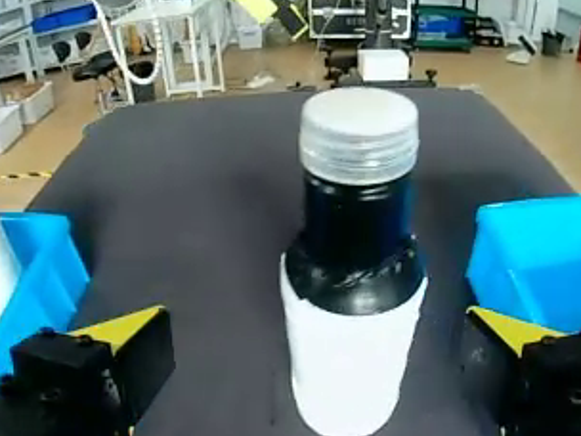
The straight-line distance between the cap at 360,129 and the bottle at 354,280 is 0.057 meters.
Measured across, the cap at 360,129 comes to 0.038 meters.
